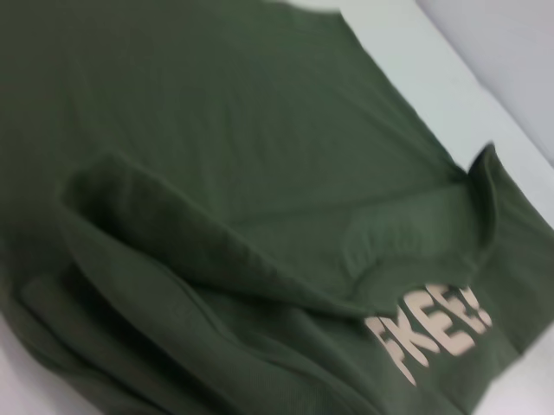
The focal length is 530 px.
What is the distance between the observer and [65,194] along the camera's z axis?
0.258 m

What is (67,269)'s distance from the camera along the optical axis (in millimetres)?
243

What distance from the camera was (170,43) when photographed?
0.397m

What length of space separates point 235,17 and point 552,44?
1.796 feet

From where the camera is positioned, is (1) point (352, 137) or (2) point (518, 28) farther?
(2) point (518, 28)

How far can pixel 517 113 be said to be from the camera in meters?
0.833

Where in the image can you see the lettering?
(432, 333)

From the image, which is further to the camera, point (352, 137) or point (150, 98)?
point (352, 137)

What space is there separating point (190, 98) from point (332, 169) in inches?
5.16

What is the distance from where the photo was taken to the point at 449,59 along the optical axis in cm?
82.2

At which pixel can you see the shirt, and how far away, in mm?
(216, 173), 348 mm

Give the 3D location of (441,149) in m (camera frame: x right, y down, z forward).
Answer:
(0.188, -0.068, 0.586)

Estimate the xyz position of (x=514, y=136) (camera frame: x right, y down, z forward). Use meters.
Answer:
(0.358, -0.109, 0.783)

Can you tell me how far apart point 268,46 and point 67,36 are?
204 mm

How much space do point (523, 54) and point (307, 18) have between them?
0.419m

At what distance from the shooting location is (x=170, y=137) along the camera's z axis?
33.9cm

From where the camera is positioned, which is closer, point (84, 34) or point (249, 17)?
point (84, 34)

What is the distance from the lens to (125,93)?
0.337m

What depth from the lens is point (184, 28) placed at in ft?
1.380
